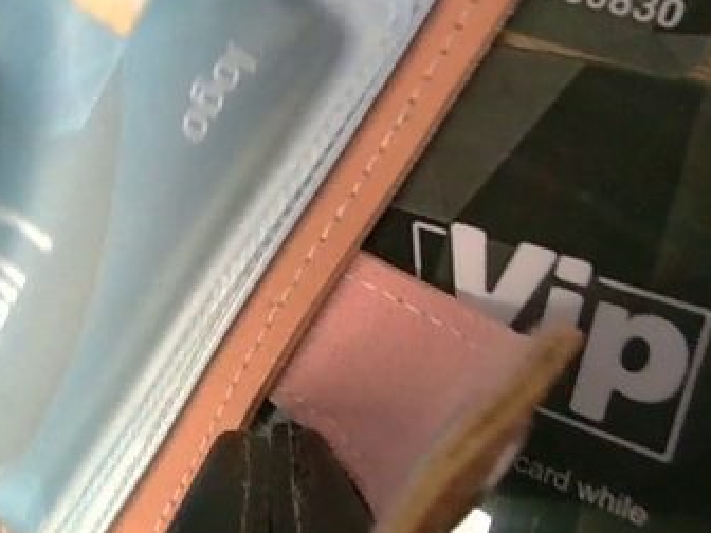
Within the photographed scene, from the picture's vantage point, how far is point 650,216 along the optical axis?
3.18 inches

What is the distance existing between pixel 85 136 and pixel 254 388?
36 millimetres

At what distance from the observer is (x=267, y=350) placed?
0.304 ft

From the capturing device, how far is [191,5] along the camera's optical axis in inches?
3.46

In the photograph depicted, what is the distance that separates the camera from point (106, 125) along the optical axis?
94 mm

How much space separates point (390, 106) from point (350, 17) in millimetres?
10

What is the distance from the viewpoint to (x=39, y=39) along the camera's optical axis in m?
0.092

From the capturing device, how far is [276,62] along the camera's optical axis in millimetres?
87

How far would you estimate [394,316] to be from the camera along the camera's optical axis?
0.295 ft

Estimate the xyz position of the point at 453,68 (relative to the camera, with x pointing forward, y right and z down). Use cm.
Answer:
(8.4, 1.0, -2.0)

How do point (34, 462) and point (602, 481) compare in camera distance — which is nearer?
point (602, 481)

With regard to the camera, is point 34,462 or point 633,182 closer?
point 633,182

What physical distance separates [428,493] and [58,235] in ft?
0.174

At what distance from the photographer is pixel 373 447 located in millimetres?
90

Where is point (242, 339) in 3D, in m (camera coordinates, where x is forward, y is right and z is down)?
(0.093, -0.013, 0.008)

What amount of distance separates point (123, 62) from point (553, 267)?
52 millimetres

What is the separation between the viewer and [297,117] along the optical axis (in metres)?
0.088

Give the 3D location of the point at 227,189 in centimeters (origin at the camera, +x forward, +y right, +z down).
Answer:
(9.1, -1.4, -0.9)

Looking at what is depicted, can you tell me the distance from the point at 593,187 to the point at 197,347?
4.6 cm

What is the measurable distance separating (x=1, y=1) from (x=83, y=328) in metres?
0.041
